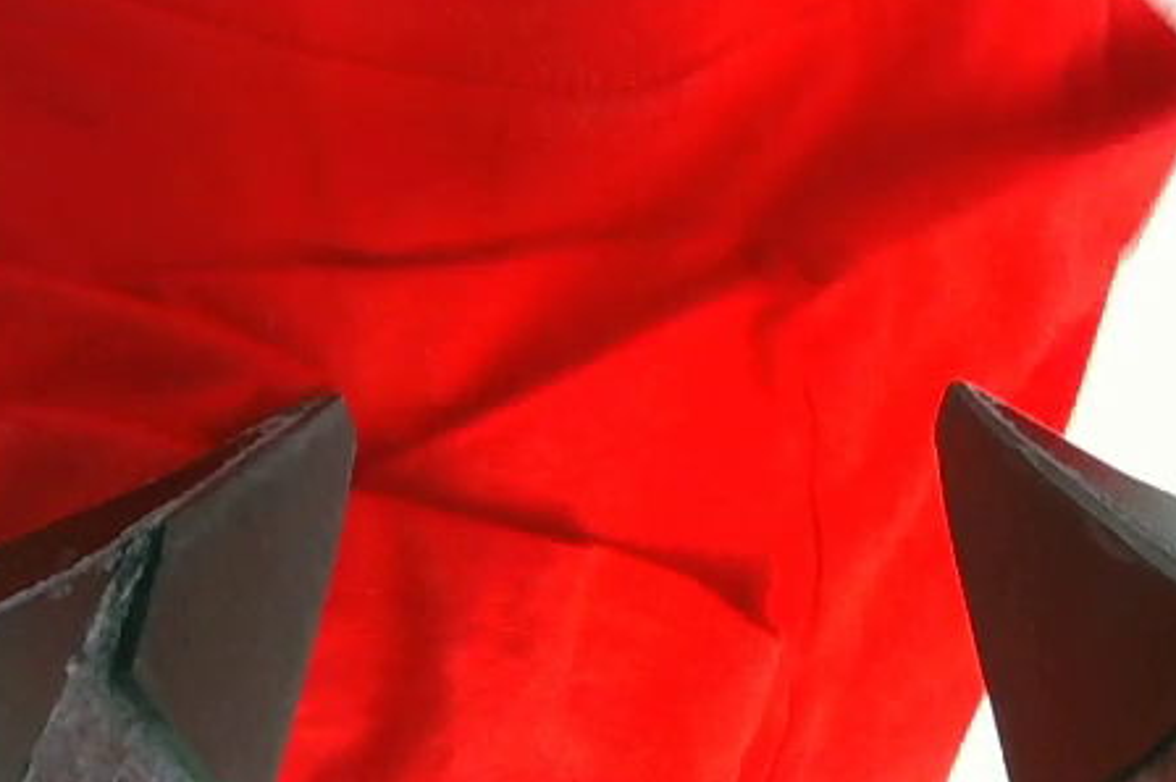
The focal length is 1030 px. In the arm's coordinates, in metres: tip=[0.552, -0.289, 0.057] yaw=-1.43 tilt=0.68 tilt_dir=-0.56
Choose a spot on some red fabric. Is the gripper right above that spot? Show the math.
Red fabric: pixel (644, 240)
Going straight down, the gripper lands at: (554, 334)
Gap right in the picture ≈ 0.017 m
Gap up in the picture ≈ 0.014 m
Picture right, in the arm's axes = (cos(yaw), sin(yaw)) = (cos(-1.43), sin(-1.43)) = (0.140, -0.990)
Picture up, in the arm's axes = (-sin(yaw), cos(yaw)) = (0.990, 0.140)
Move = gap right · picture right + gap up · picture up = 0.017 · (0.140, -0.990) + 0.014 · (0.990, 0.140) = (0.016, -0.015) m
New position = tip + move = (0.552, -0.289) + (0.016, -0.015) = (0.568, -0.304) m
Length of the move = √(0.016² + (-0.015)²) = 0.022 m
Lined up (within 0.02 m)? 0.022 ≥ 0.02, so no
